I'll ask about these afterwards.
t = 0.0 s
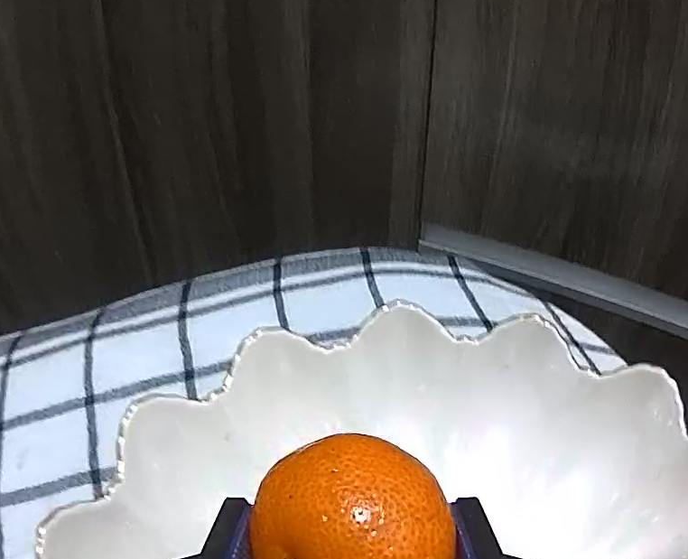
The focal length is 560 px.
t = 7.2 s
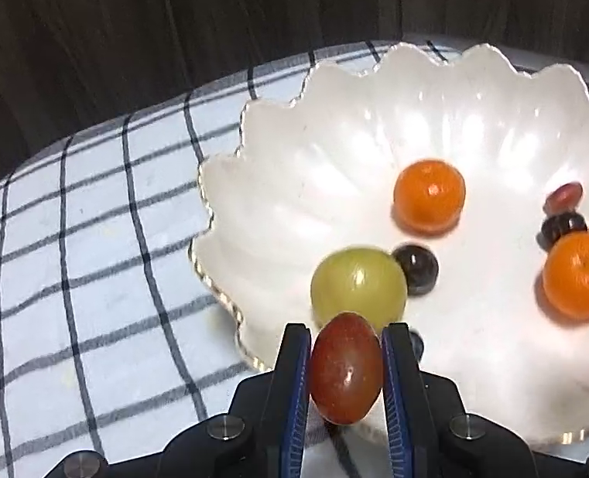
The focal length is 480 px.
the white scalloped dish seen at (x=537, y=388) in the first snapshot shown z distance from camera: 9 inches
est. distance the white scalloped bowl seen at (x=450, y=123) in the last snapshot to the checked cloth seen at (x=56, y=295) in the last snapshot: 12 inches
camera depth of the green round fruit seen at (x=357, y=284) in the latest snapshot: 9 inches
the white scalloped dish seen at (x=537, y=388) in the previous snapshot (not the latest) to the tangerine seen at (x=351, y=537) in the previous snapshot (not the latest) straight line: 7 inches
